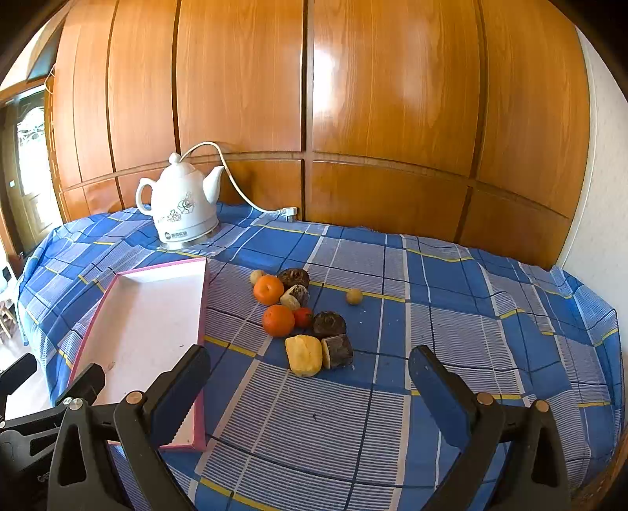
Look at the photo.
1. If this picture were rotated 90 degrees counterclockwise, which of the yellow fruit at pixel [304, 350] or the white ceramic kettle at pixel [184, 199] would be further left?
The white ceramic kettle
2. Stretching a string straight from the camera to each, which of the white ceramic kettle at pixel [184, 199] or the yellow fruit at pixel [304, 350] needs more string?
The white ceramic kettle
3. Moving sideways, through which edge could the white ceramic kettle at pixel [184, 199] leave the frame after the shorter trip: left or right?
Left
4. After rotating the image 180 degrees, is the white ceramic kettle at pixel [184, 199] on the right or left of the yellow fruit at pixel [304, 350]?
Right
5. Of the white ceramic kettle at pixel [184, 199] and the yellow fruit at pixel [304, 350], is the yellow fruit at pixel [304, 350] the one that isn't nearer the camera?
No
